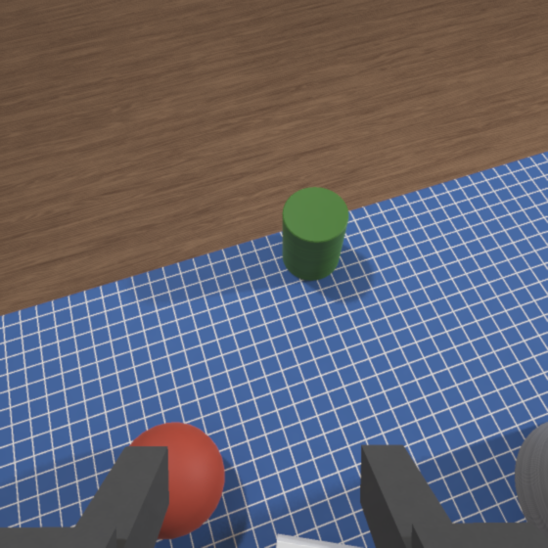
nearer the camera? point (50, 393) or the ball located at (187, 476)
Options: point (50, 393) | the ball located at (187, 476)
the ball located at (187, 476)

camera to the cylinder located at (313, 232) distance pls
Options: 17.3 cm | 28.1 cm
28.1 cm

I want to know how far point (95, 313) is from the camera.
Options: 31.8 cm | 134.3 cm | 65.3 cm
31.8 cm

